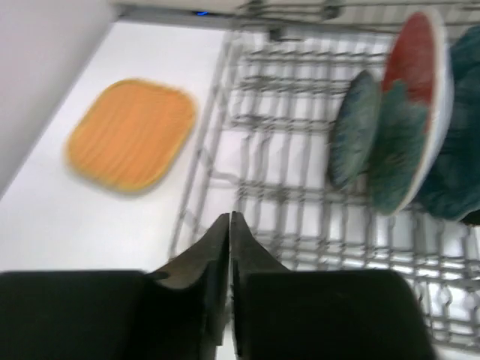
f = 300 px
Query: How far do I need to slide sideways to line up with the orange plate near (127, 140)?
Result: 18.6 centimeters to the left.
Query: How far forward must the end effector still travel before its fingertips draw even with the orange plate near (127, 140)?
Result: 29.6 centimeters.
